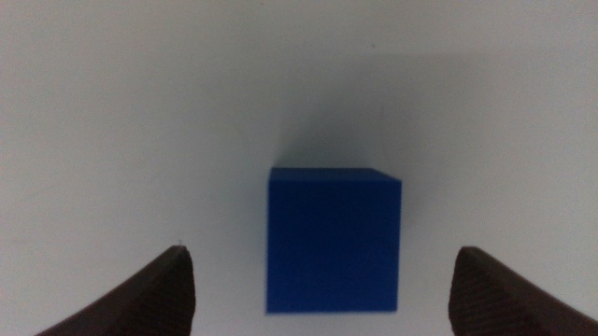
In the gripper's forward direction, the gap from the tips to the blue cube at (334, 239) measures 3.2 centimetres.
